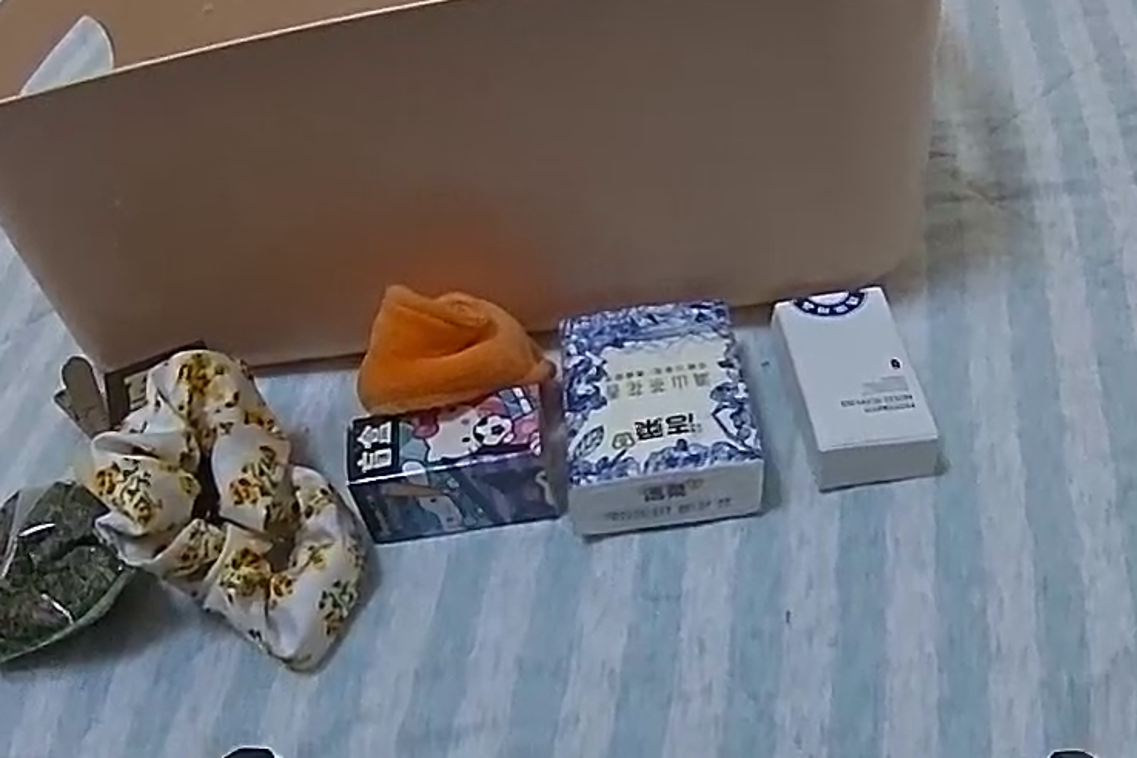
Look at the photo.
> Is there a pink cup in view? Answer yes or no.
no
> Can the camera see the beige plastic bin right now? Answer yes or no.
yes
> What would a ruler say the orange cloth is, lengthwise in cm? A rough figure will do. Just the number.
5
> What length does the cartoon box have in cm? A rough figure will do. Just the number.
5
